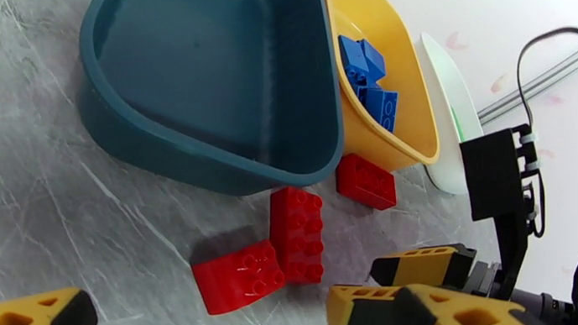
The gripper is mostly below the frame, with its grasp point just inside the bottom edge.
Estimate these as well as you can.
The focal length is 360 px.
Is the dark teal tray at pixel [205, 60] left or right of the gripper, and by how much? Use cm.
Probably 3.1 cm left.
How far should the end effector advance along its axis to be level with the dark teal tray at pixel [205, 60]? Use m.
0.200 m forward.
